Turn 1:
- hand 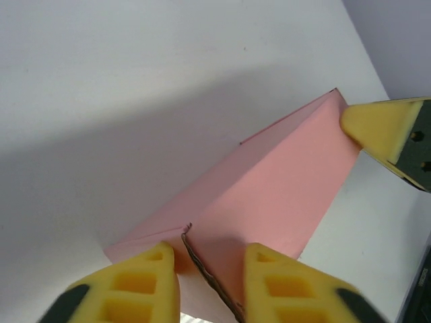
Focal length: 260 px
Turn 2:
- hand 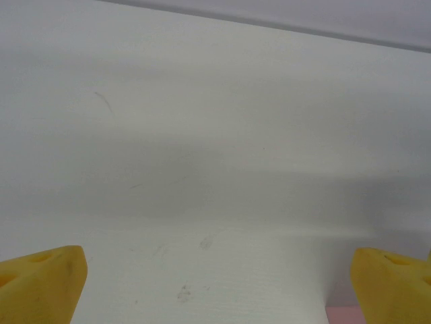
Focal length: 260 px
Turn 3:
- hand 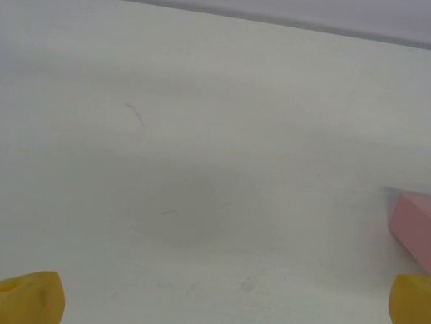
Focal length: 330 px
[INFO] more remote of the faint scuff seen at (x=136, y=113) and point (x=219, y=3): point (x=219, y=3)
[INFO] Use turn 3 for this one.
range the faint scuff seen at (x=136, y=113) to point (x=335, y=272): 27.0 centimetres
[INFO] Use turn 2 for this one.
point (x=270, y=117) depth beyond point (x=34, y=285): 30.7 centimetres
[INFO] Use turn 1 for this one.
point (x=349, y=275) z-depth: 28.4 centimetres
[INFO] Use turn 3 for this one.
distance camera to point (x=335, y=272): 30.1 centimetres
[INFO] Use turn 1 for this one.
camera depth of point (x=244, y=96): 26.8 centimetres
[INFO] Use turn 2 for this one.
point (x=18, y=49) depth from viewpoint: 36.6 centimetres
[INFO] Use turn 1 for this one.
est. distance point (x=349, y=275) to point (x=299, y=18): 35.7 centimetres
